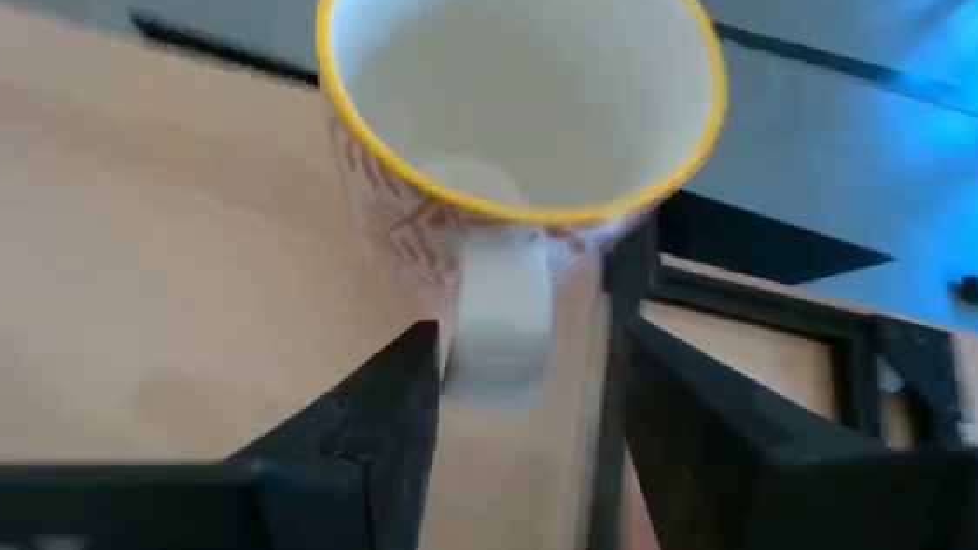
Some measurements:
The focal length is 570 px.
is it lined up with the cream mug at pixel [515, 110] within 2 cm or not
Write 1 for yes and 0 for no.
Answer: 0
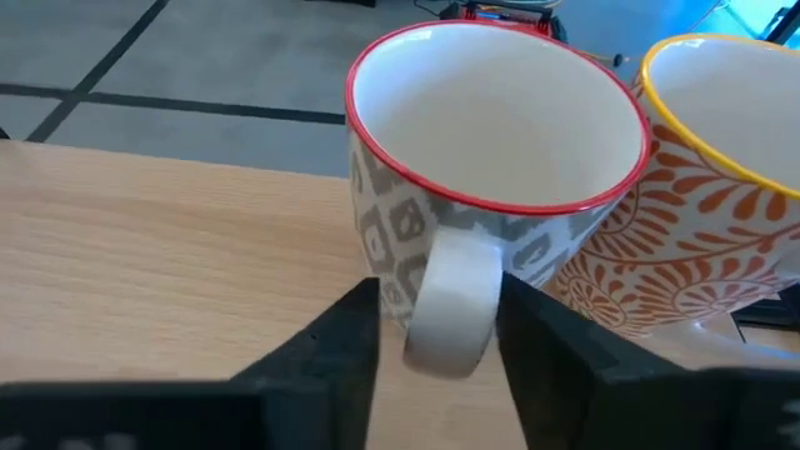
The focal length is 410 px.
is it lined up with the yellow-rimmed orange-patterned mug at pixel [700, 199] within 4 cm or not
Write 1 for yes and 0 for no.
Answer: 0
